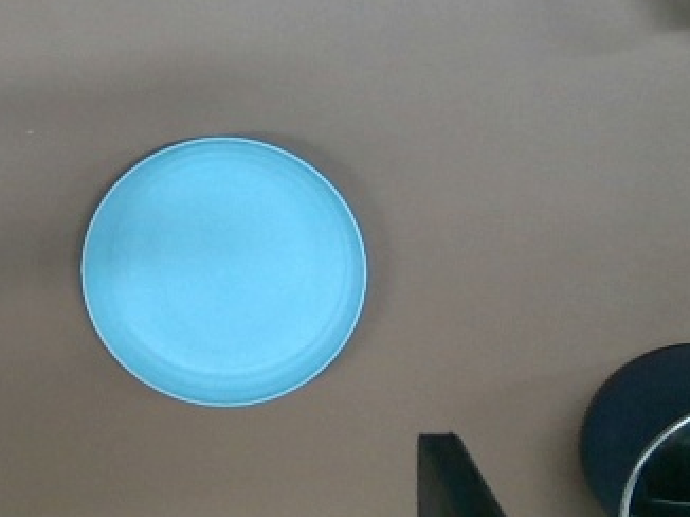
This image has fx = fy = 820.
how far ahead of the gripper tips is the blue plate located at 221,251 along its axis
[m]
approximately 0.425 m
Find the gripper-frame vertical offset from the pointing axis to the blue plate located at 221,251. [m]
down: 0.063 m
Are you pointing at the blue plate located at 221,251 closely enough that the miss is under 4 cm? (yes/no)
no
